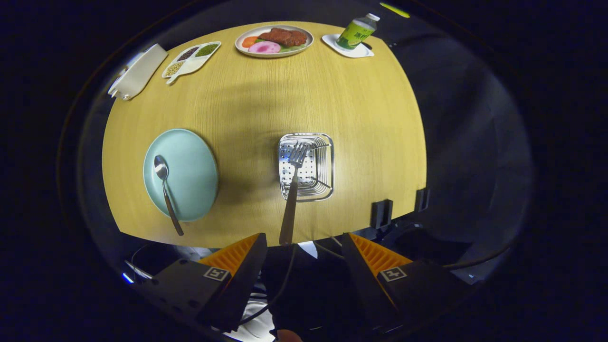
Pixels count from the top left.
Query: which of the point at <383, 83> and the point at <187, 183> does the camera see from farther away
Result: point at <383, 83>
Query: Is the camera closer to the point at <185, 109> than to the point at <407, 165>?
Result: Yes
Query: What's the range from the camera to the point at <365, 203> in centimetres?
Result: 36.2
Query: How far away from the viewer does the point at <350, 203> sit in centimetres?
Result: 35.1
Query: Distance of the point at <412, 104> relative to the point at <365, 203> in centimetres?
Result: 38.6
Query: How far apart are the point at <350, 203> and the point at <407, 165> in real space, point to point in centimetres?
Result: 21.6
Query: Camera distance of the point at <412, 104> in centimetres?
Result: 35.6
